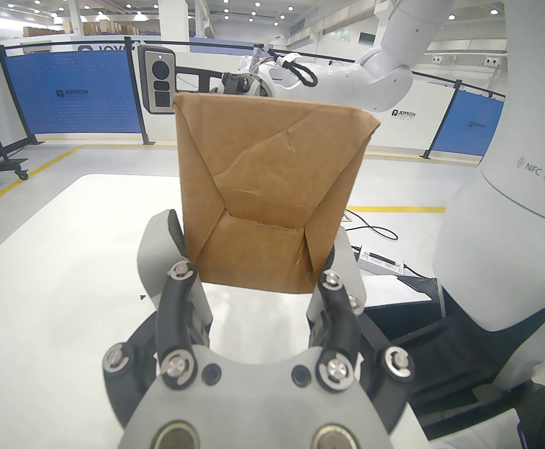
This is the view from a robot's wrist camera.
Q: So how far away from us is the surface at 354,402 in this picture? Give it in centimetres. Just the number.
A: 5.3
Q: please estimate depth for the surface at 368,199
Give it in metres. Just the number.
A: 2.054
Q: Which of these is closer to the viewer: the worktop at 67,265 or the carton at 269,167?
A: carton
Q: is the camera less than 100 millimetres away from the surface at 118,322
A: no
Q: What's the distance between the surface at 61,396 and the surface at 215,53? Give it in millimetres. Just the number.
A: 3030
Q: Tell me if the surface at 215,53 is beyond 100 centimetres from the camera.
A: yes
